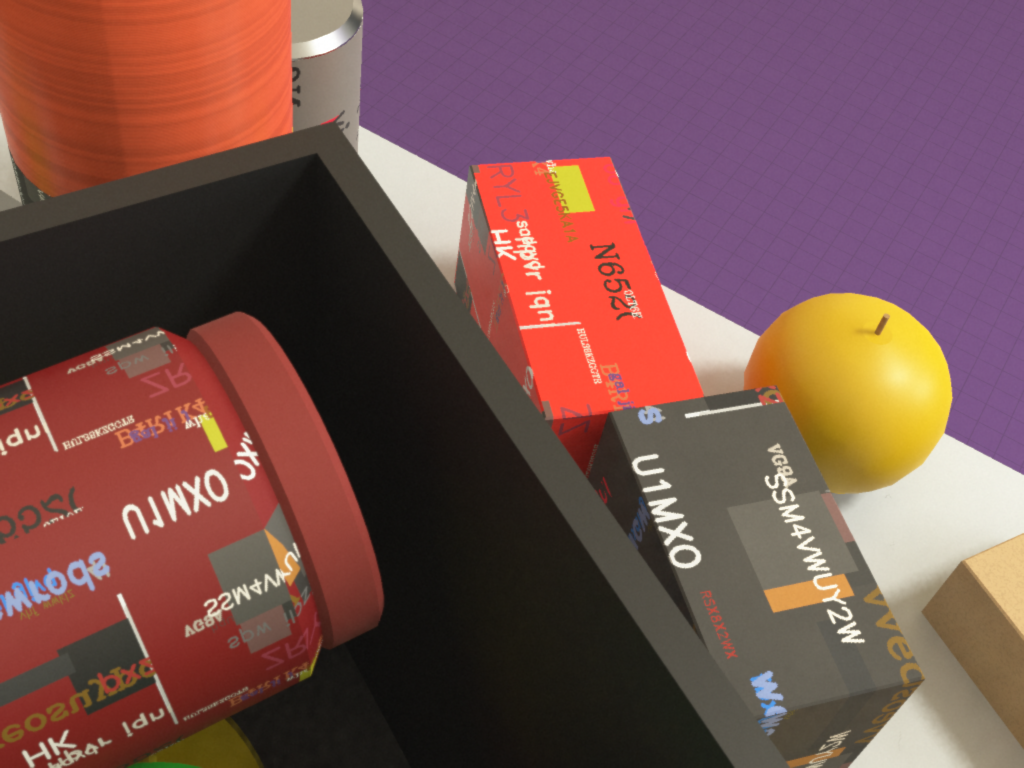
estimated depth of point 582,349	475 mm
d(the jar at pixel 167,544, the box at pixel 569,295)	273 mm
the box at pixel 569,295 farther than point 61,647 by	257 mm
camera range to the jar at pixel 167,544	241 mm
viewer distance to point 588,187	531 mm
